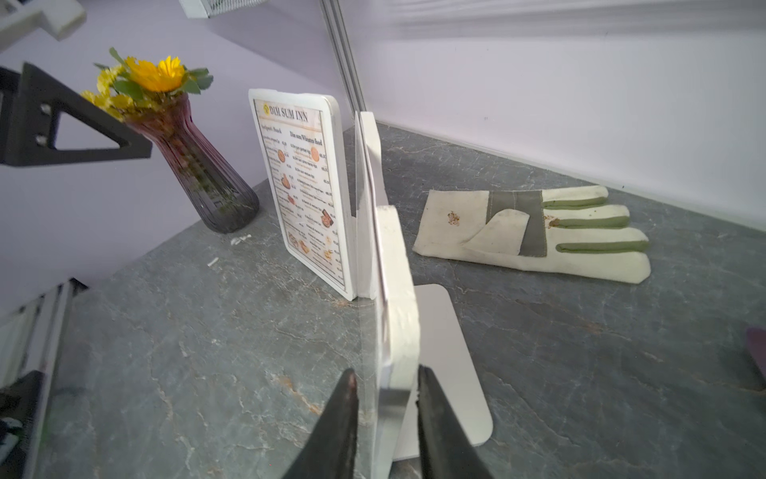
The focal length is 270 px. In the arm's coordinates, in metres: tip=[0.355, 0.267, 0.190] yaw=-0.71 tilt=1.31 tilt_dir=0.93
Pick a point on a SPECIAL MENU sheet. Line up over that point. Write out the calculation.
SPECIAL MENU sheet: pixel (288, 123)
Where the gripper would land: (439, 478)
Gap right in the image ≈ -0.104 m
Gap up in the image ≈ 0.243 m
Image right, in the arm's axes = (cos(yaw), sin(yaw)) = (cos(-0.71), sin(-0.71)) = (0.758, -0.652)
Image up, in the arm's axes = (-sin(yaw), cos(yaw)) = (0.652, 0.758)
Move = gap right · image right + gap up · image up = -0.104 · (0.758, -0.652) + 0.243 · (0.652, 0.758) = (0.080, 0.252) m
Goal = tip + move = (0.355, 0.267) + (0.080, 0.252) = (0.435, 0.519) m
Length of the move = √(0.080² + 0.252²) = 0.264 m
Lined up before moving (within 0.02 m)? 0.264 ≥ 0.02, so no
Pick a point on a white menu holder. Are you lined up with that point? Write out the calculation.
White menu holder: pixel (445, 356)
Where the gripper would land: (439, 478)
Gap right in the image ≈ 0.019 m
Gap up in the image ≈ 0.086 m
Image right, in the arm's axes = (cos(yaw), sin(yaw)) = (cos(-0.71), sin(-0.71)) = (0.758, -0.652)
Image up, in the arm's axes = (-sin(yaw), cos(yaw)) = (0.652, 0.758)
Move = gap right · image right + gap up · image up = 0.019 · (0.758, -0.652) + 0.086 · (0.652, 0.758) = (0.070, 0.053) m
Goal = tip + move = (0.355, 0.267) + (0.070, 0.053) = (0.425, 0.320) m
Length of the move = √(0.070² + 0.053²) = 0.088 m
Lined up (within 0.02 m)? 0.088 ≥ 0.02, so no
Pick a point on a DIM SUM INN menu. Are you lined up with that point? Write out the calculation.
DIM SUM INN menu: pixel (304, 160)
Where the gripper would land: (439, 478)
Gap right in the image ≈ -0.094 m
Gap up in the image ≈ 0.223 m
Image right, in the arm's axes = (cos(yaw), sin(yaw)) = (cos(-0.71), sin(-0.71)) = (0.758, -0.652)
Image up, in the arm's axes = (-sin(yaw), cos(yaw)) = (0.652, 0.758)
Move = gap right · image right + gap up · image up = -0.094 · (0.758, -0.652) + 0.223 · (0.652, 0.758) = (0.074, 0.230) m
Goal = tip + move = (0.355, 0.267) + (0.074, 0.230) = (0.429, 0.497) m
Length of the move = √(0.074² + 0.230²) = 0.242 m
Lined up (within 0.02 m)? 0.242 ≥ 0.02, so no
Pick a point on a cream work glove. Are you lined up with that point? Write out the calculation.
Cream work glove: pixel (541, 230)
Where the gripper would land: (439, 478)
Gap right in the image ≈ 0.159 m
Gap up in the image ≈ 0.217 m
Image right, in the arm's axes = (cos(yaw), sin(yaw)) = (cos(-0.71), sin(-0.71)) = (0.758, -0.652)
Image up, in the arm's axes = (-sin(yaw), cos(yaw)) = (0.652, 0.758)
Move = gap right · image right + gap up · image up = 0.159 · (0.758, -0.652) + 0.217 · (0.652, 0.758) = (0.262, 0.061) m
Goal = tip + move = (0.355, 0.267) + (0.262, 0.061) = (0.617, 0.328) m
Length of the move = √(0.262² + 0.061²) = 0.269 m
Lined up (within 0.02 m)? 0.269 ≥ 0.02, so no
